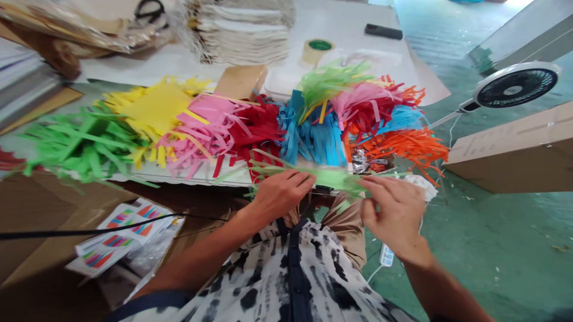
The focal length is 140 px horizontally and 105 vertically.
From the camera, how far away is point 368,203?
22.1 cm

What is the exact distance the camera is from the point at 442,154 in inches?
12.58

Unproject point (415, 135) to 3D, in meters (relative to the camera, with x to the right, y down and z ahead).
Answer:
(0.323, -0.084, 0.337)

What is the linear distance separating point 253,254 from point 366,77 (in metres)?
0.60

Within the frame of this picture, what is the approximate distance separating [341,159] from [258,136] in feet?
0.70

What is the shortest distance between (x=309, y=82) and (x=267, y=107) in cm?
12.2

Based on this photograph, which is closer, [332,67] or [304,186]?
[304,186]

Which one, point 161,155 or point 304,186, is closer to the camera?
point 304,186

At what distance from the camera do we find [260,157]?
0.35 metres

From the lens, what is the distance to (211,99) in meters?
0.36

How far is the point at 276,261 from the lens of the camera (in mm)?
343

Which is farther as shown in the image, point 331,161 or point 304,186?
point 331,161

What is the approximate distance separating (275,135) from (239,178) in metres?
0.15

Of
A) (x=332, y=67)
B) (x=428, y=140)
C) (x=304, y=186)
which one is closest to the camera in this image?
(x=304, y=186)

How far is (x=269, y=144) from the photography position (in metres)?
0.35

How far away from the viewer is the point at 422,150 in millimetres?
329

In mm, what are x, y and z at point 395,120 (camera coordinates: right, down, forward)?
(264, -130, 332)

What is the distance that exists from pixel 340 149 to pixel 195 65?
0.58 metres

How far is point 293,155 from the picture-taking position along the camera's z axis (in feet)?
1.12

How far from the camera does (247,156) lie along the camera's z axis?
0.34 metres

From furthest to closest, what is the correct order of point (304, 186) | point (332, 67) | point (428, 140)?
point (428, 140), point (332, 67), point (304, 186)

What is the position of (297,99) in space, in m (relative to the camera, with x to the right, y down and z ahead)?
(0.027, -0.190, 0.346)

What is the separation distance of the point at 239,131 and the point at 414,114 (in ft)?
1.29
